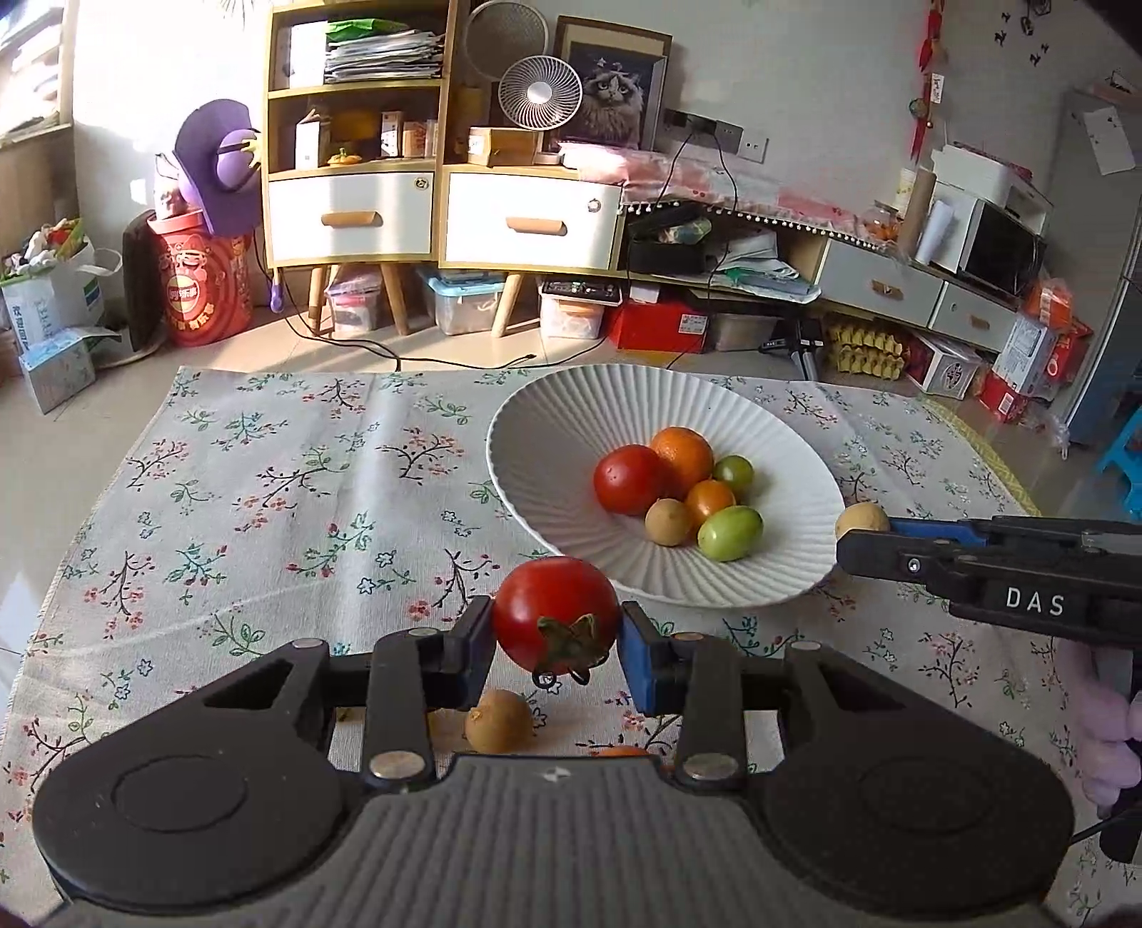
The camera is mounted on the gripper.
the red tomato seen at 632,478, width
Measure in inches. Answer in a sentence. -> Side to side, the width of the red tomato seen at 632,478 is about 1.6 inches.
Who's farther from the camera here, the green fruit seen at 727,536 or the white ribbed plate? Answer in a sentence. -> Depth comparison of the green fruit seen at 727,536 and the white ribbed plate: the farther is the white ribbed plate.
